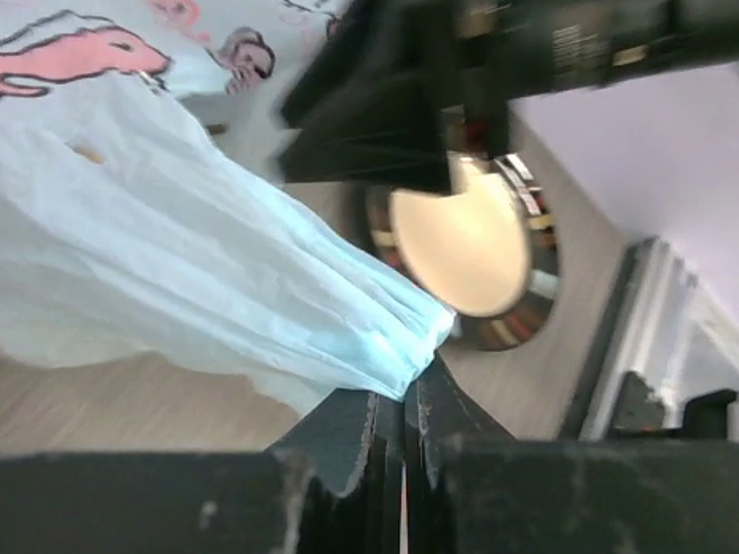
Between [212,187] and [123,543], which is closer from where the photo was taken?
[123,543]

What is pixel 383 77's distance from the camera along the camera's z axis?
0.207m

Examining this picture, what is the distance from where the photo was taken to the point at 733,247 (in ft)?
2.352

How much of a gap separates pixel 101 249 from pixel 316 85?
179mm

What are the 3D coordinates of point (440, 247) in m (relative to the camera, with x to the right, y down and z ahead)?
(0.061, -0.025, 0.536)

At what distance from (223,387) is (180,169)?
32.7cm

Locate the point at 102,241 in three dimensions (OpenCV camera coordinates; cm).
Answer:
(-4.1, -0.6, 9.9)

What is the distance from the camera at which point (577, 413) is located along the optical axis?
58.8 centimetres

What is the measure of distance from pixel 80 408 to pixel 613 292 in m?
0.539

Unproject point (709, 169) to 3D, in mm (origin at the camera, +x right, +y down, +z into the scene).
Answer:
(378, -119, 665)

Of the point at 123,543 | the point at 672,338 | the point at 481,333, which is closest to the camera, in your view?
the point at 123,543

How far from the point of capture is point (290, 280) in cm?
9.0

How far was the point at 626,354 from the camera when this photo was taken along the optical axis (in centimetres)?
64.5

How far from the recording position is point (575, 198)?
686 mm

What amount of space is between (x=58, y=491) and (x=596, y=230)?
71.2cm

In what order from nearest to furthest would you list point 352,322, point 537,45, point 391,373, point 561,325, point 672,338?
point 352,322
point 391,373
point 537,45
point 561,325
point 672,338

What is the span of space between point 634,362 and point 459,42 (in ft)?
1.799

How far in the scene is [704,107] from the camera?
2.035ft

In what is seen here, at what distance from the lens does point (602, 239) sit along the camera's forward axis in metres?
0.692

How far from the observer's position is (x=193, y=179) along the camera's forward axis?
99mm

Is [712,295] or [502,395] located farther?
[712,295]

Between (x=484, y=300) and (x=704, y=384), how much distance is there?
0.352m

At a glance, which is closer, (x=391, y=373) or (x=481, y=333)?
(x=391, y=373)
